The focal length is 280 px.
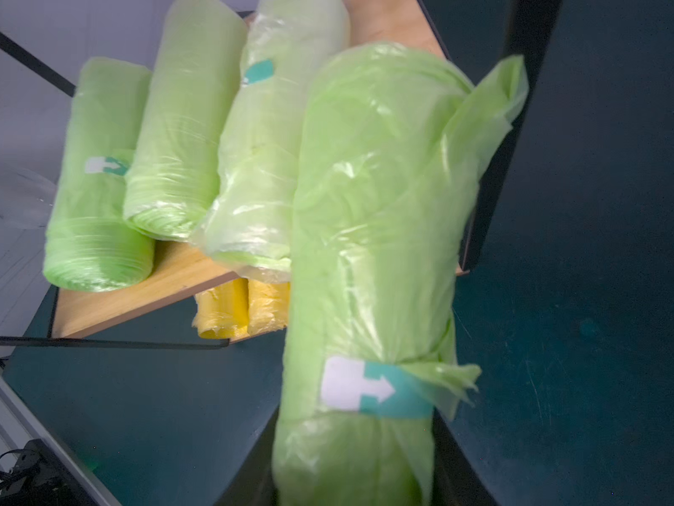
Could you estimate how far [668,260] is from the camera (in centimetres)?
23.0

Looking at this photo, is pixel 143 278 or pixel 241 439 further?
pixel 241 439

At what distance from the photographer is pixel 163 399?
361mm

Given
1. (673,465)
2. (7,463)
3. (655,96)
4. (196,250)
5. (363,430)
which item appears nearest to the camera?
(363,430)

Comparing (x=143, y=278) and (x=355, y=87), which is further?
(x=143, y=278)

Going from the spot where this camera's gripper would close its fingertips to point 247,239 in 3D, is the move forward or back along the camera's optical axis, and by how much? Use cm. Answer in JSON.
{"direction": "forward", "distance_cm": 2.4}

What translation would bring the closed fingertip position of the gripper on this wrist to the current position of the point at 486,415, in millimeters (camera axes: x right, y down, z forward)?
(127, 82, 148)

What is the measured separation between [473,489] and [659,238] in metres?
0.310

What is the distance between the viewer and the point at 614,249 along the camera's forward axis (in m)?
0.245

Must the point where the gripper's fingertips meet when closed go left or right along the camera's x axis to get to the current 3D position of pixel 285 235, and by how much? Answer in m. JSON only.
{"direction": "left", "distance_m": 0.024}

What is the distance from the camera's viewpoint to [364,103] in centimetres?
8.0

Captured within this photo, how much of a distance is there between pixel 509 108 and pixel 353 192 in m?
0.051

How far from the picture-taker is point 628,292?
0.234 m

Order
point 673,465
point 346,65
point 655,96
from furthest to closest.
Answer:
point 655,96
point 673,465
point 346,65

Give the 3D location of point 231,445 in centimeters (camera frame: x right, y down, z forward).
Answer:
(-11.5, 19.5, 31.5)

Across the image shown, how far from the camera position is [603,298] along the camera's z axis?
239 mm

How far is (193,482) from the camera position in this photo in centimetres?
31.8

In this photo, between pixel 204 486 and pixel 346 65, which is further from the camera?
pixel 204 486

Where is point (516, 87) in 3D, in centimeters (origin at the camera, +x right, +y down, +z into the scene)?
(5.2, -4.4, 7.9)

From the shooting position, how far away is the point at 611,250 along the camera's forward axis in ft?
0.806

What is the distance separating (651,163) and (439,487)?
1.153 feet

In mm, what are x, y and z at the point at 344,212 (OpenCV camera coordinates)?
(2, -10, 75)

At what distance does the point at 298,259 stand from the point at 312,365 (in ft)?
0.089

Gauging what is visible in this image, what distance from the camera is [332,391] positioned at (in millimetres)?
67

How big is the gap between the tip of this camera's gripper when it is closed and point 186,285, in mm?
123

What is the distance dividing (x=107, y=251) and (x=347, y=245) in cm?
15.3

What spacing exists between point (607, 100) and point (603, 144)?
50mm
